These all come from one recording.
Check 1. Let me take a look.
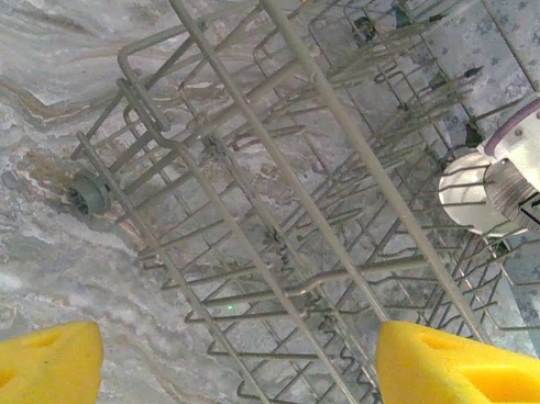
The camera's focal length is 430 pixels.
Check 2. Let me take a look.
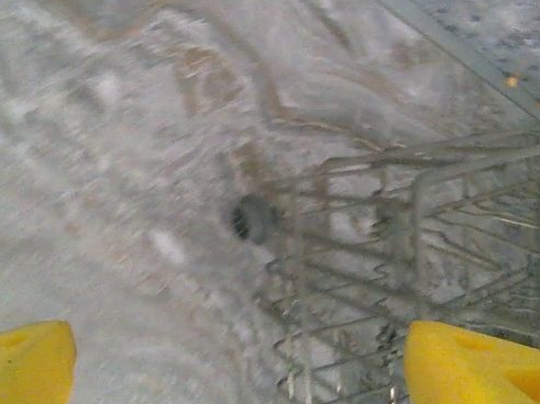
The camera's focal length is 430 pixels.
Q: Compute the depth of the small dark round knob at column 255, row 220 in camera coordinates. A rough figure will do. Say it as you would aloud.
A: twenty-nine centimetres
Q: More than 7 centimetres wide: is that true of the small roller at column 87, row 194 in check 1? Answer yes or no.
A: no
